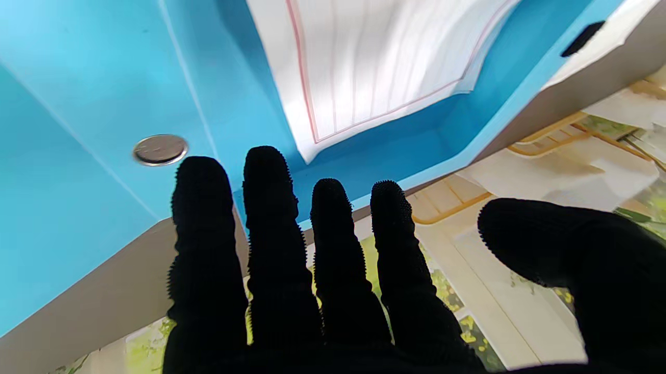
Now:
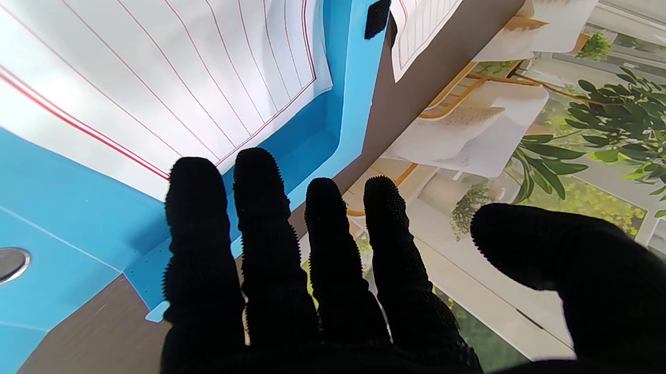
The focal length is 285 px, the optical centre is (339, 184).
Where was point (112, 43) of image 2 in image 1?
out of view
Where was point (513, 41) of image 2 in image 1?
[634, 105]
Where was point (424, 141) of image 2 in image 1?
[507, 174]
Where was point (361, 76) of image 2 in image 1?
[526, 91]
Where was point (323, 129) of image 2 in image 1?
[436, 129]
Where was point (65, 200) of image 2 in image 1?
[237, 115]
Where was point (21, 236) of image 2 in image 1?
[193, 134]
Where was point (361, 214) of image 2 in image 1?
[421, 223]
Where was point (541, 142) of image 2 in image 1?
[636, 221]
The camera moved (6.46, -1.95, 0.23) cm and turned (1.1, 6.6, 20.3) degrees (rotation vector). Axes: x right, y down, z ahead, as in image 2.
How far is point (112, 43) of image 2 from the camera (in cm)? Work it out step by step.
Match in image 1: out of view, so can't triangulate
Estimated depth: about 12.1 cm
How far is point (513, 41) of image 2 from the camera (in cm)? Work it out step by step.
Match in image 1: (634, 105)
Lens distortion: too large to triangulate
Estimated depth: about 76.8 cm
